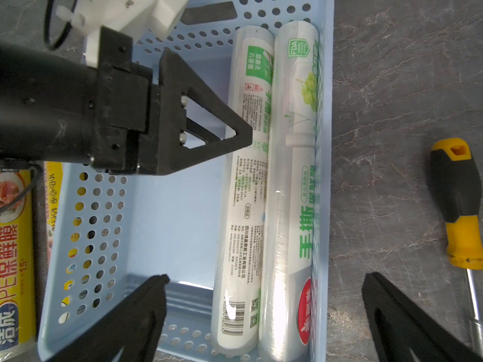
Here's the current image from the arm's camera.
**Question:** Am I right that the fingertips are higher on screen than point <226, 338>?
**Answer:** Yes.

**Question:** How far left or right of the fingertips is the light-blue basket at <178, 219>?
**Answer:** 11.1 centimeters left.

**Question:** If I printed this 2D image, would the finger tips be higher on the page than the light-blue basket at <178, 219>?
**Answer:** No.

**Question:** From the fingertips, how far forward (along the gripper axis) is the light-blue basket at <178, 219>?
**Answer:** ~14.7 centimeters.

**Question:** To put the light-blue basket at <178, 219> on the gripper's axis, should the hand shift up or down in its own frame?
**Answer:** Down.

